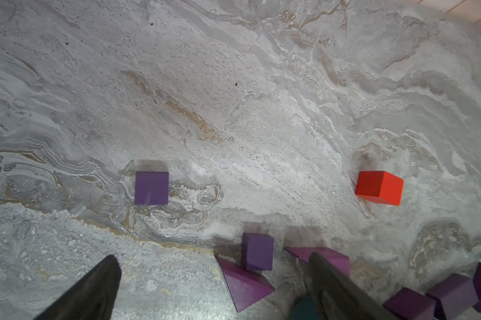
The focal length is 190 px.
Is the purple cube at x=151, y=188 closer to the image's right edge than to its left edge?
no
To push the purple wedge at x=243, y=286 away from the purple cube at x=151, y=188, should I put my hand on the left or right side of the purple wedge at x=243, y=286, as seen from the camera?
left
